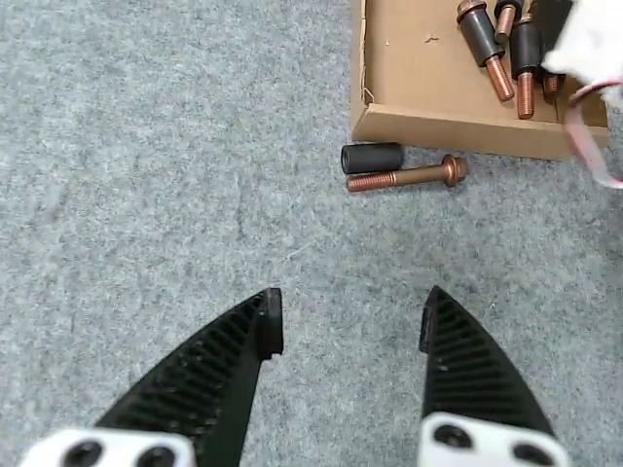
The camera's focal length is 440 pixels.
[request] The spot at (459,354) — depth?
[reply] That's 9.9 cm.
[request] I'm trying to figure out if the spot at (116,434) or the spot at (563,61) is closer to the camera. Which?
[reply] The closer one is the spot at (116,434).
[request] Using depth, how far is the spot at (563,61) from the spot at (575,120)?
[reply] I get 3.5 cm.
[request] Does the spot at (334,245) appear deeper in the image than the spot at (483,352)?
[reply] yes
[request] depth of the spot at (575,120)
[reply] Close to 25.8 cm.
